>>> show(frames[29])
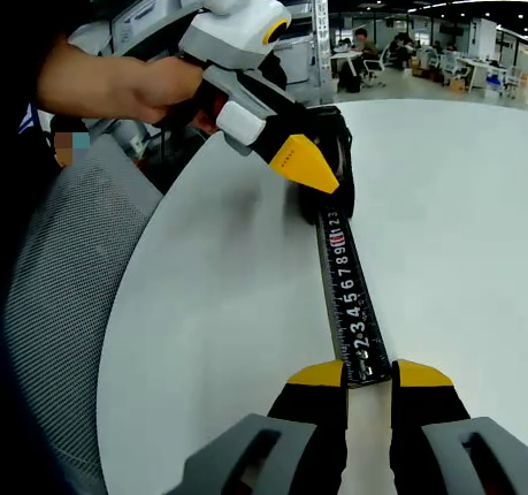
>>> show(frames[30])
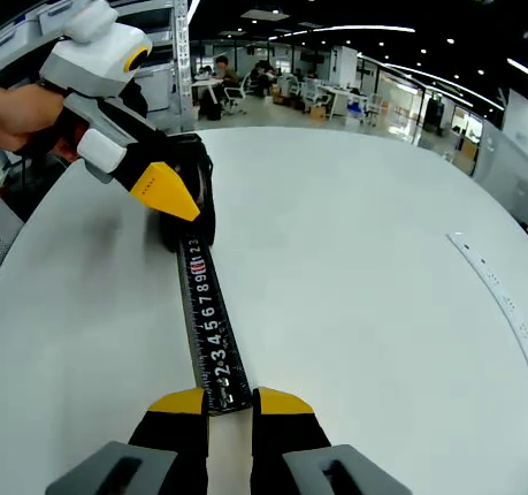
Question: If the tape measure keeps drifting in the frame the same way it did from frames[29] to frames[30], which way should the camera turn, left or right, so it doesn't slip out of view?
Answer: left

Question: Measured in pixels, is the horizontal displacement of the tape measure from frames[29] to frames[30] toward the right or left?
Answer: left

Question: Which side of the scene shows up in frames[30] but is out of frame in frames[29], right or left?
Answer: right

